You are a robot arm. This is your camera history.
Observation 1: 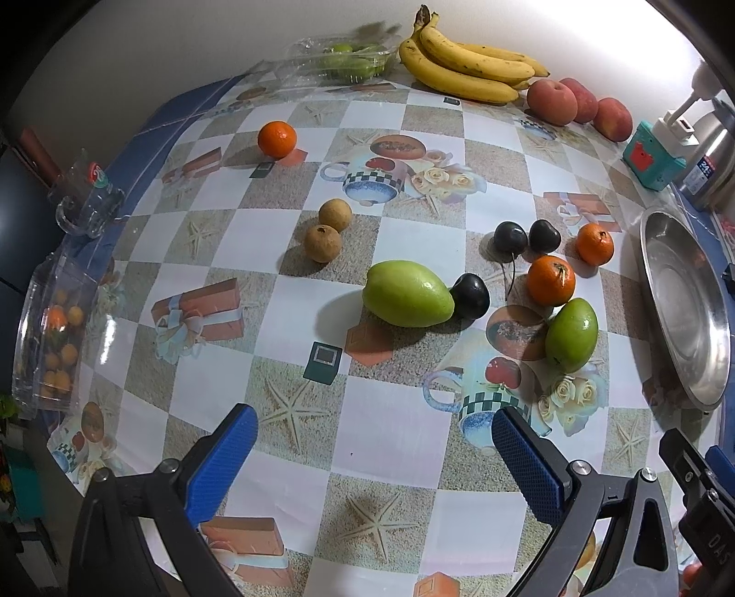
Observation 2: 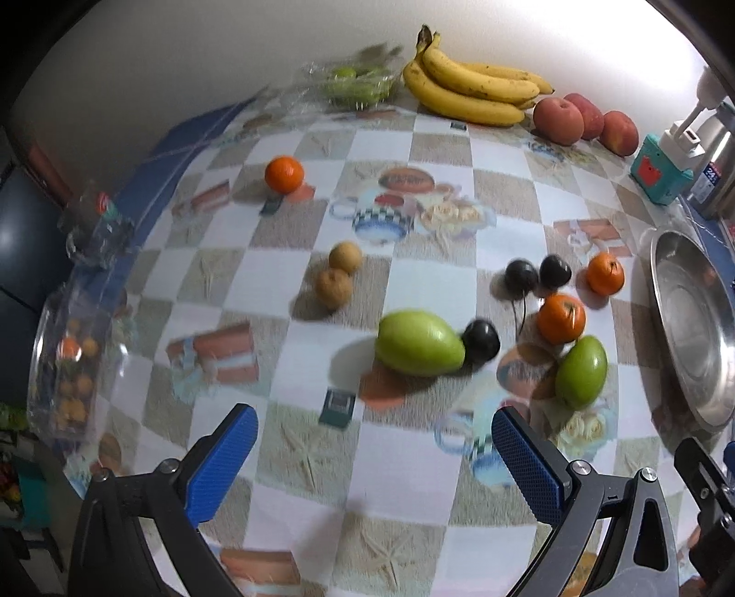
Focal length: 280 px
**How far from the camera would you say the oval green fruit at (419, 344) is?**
0.151 m

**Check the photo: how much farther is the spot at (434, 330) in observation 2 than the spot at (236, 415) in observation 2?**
0.057 m

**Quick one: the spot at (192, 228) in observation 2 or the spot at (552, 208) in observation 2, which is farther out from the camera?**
the spot at (192, 228) in observation 2

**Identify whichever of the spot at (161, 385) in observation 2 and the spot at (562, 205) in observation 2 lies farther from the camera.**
the spot at (562, 205) in observation 2

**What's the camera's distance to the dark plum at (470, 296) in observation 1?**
0.163 m

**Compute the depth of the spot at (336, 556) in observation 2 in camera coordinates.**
0.132 m

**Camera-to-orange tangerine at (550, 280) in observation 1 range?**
0.157 m

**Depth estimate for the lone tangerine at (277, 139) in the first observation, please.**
0.213 m

